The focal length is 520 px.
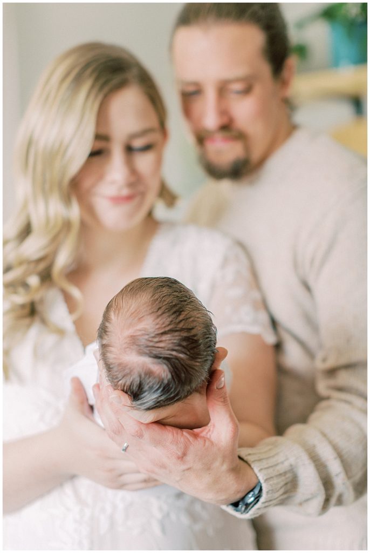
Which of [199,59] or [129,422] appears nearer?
[129,422]

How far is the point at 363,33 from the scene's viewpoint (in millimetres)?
1247

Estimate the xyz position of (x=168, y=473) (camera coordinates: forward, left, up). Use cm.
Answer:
(65, 2, -25)

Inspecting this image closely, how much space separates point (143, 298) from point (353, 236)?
1.93 ft

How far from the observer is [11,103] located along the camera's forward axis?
3.09 feet

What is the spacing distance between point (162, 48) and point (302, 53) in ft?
1.58

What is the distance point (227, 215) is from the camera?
1.11 metres

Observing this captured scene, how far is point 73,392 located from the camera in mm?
726

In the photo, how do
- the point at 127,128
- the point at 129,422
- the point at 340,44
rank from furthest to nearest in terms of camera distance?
1. the point at 340,44
2. the point at 127,128
3. the point at 129,422

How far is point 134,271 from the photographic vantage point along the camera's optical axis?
0.86m

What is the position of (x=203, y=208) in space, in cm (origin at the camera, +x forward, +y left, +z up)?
(118, -4, 15)

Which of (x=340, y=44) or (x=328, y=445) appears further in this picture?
(x=340, y=44)

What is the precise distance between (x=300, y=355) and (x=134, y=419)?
1.75 ft

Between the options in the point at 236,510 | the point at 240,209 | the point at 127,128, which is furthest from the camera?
the point at 240,209

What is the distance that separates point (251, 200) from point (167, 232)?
0.21 meters

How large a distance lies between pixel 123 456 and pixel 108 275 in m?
0.28

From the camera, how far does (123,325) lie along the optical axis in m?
0.49

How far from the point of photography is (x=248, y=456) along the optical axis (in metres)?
0.73

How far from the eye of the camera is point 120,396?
1.67 feet

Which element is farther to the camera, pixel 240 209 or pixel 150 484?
pixel 240 209

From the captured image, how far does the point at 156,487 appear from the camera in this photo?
766 millimetres

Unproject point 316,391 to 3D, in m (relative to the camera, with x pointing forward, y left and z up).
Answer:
(1.03, -0.26, -0.23)

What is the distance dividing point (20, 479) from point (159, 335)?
0.51 m
